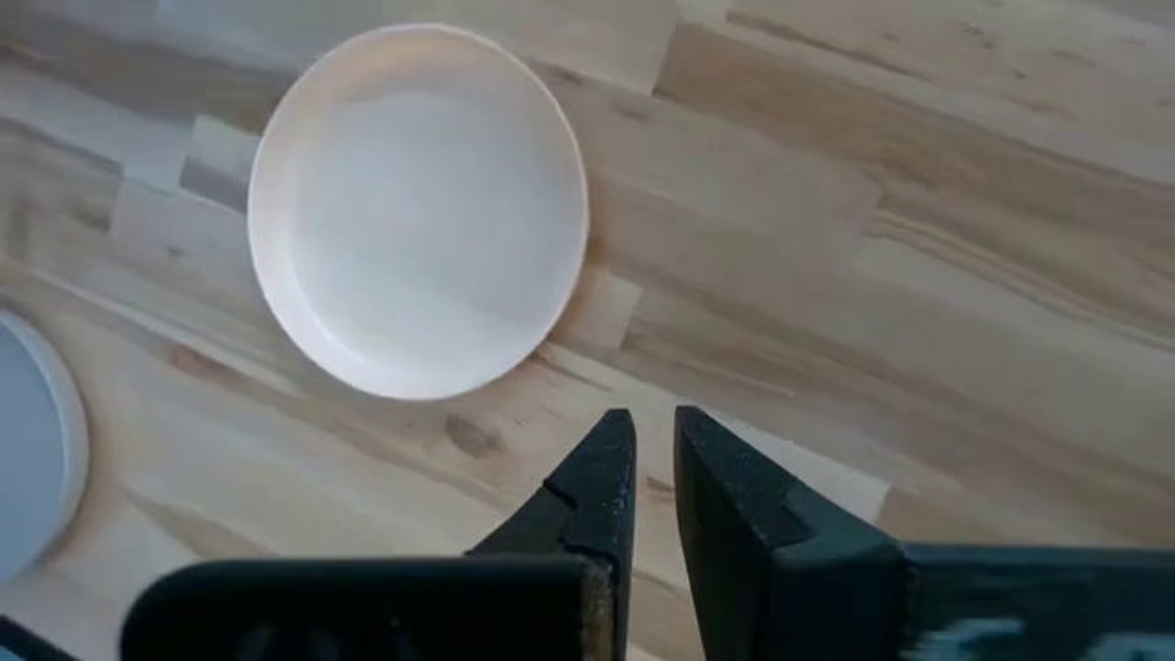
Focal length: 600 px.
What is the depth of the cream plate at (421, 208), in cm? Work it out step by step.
Real size ~ 18.5 cm
Edge pixels: (248, 212), (588, 212)
Size in pixels = 588 - 248 = 340 px
Depth = focal length * real size / size in pixels = 600 * 18.5 / 340 = 32.6 cm
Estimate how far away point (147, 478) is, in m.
0.367
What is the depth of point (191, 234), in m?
0.349
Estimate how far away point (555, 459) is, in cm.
31.3
